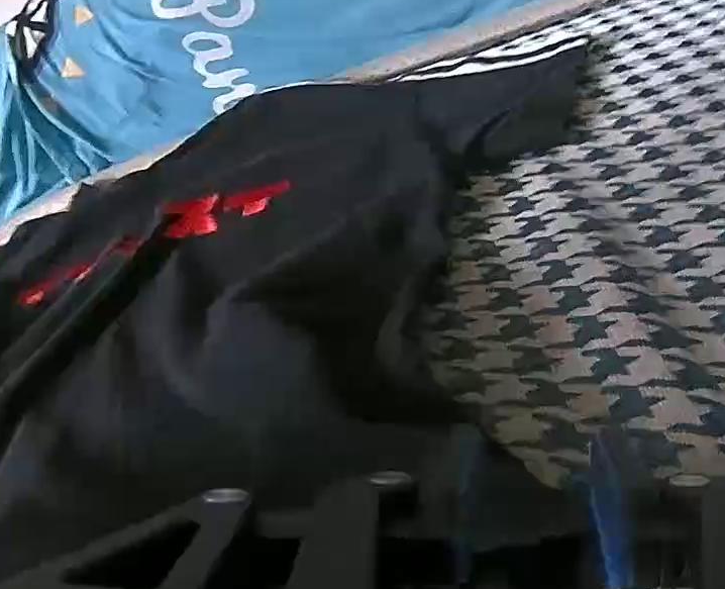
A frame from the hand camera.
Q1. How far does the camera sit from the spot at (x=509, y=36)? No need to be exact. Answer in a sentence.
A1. Looking through the camera, the spot at (x=509, y=36) is about 54 centimeters away.

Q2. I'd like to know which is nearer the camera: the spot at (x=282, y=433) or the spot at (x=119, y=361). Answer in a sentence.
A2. Between the spot at (x=282, y=433) and the spot at (x=119, y=361), the one more in the foreground is the spot at (x=282, y=433).

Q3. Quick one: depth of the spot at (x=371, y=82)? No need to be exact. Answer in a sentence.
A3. In camera coordinates, the spot at (x=371, y=82) has a depth of 51 centimeters.

